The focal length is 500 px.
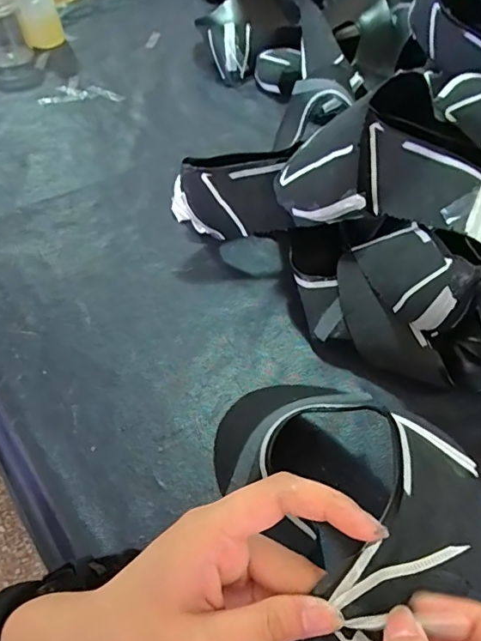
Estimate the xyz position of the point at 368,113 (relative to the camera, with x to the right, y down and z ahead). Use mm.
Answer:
(108, -173, 445)

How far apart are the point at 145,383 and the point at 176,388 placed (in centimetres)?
2.8

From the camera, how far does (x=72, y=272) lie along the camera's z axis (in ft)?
1.734

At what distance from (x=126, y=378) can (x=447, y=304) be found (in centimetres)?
26.8

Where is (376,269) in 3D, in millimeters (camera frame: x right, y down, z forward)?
(120, -44, 449)

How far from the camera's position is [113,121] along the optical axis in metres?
0.752

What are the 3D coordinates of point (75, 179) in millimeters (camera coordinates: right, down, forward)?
(-207, -172, 648)

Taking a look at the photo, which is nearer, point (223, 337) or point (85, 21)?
point (223, 337)

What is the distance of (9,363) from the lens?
447 millimetres

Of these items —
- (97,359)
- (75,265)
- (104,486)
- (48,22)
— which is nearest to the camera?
(104,486)

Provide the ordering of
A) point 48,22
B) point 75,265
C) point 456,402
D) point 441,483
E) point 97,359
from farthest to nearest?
1. point 48,22
2. point 75,265
3. point 97,359
4. point 456,402
5. point 441,483

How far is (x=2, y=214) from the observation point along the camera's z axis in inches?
23.49

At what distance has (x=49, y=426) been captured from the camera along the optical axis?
40.3 cm

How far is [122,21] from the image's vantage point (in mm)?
1009

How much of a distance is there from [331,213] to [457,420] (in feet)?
0.692

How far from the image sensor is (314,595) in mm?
187

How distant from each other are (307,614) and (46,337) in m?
0.368

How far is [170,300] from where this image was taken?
0.504 m

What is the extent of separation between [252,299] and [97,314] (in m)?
0.152

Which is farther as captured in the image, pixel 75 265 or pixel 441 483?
pixel 75 265

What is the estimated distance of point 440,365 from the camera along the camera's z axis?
40.3 cm

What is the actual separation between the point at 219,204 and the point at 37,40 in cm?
66.5

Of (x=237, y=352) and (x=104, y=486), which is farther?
(x=237, y=352)
